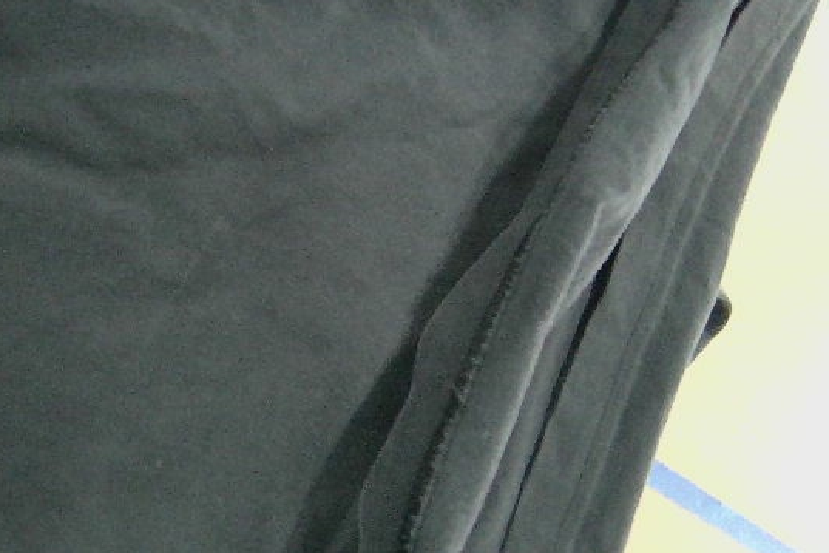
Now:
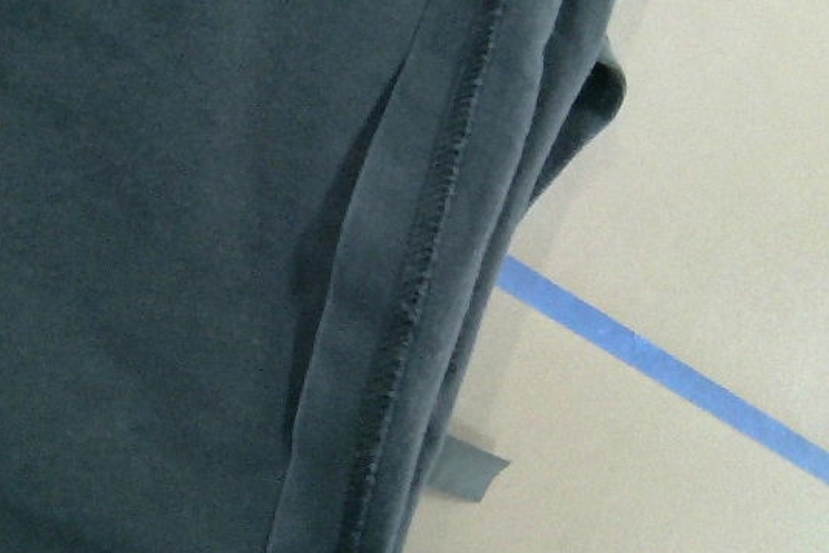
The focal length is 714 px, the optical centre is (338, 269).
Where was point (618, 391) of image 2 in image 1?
[708, 552]
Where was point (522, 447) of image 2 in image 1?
out of view
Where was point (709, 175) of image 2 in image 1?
[773, 366]
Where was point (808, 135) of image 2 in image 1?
out of view
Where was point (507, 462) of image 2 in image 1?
out of view
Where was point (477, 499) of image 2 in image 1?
out of view
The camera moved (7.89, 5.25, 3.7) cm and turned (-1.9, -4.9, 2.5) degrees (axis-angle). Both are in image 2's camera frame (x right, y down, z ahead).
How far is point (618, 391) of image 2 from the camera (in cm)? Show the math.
Match in image 1: (708, 552)
Lens distortion: small
With the camera's turn undone = (708, 552) rotated by (1.9, 4.9, -2.5) degrees = (796, 520)
Disparity in x = 796 - 618 = 178 px
Pixels from centre = 796 - 338 = 458 px
Depth = (focal length · move right - pixels from centre · move ahead) / disparity = (714 · 7.89 - 458 · 3.7) / 178 = (5633.46 - 1694.6) / 178 = 3938.86 / 178 = 22.1 cm
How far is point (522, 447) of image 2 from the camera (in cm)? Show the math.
Match in image 1: out of view, so can't triangulate
Estimated depth ≈ 20.5 cm
